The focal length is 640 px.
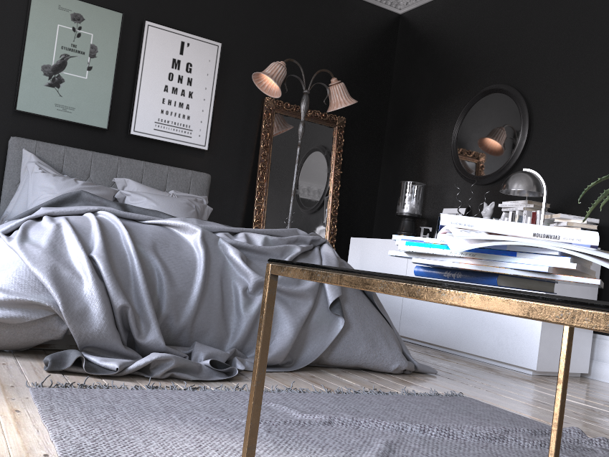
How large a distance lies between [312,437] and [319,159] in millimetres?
4940

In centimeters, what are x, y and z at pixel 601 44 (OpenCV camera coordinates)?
(230, -143, 503)

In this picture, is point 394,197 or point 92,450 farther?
point 394,197

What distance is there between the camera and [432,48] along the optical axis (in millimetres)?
6794

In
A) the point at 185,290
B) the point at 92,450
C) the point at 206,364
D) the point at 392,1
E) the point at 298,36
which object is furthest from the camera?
the point at 392,1

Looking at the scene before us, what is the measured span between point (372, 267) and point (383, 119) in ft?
6.69

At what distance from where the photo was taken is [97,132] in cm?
568

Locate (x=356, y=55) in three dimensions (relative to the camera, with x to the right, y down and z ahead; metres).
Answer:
(0.57, -1.90, 7.07)

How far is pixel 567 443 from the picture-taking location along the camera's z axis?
8.05 ft

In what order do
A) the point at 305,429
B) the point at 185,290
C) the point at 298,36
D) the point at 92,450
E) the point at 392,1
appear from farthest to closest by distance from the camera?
the point at 392,1 → the point at 298,36 → the point at 185,290 → the point at 305,429 → the point at 92,450

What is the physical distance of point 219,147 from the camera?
20.6 ft

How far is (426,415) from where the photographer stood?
261 cm

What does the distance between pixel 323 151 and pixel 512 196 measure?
210 cm

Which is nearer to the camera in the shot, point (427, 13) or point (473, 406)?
point (473, 406)

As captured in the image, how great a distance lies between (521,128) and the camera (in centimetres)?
555

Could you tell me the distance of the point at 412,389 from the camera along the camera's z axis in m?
3.21

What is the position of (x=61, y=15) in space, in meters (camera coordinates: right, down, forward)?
(-2.09, -1.83, 5.47)

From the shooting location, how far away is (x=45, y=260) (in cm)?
284

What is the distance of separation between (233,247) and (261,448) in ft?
5.43

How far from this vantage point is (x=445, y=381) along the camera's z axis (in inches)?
143

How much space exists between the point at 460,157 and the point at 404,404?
3825 mm

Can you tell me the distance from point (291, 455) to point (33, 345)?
153 centimetres

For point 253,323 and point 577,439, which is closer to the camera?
point 577,439
